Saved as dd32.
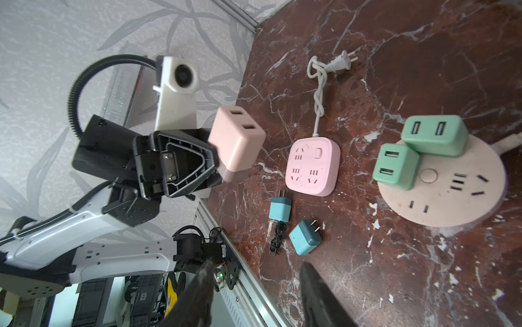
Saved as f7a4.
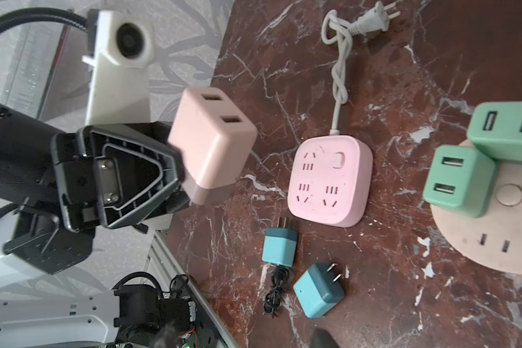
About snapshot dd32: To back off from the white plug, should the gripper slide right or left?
left

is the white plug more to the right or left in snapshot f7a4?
right

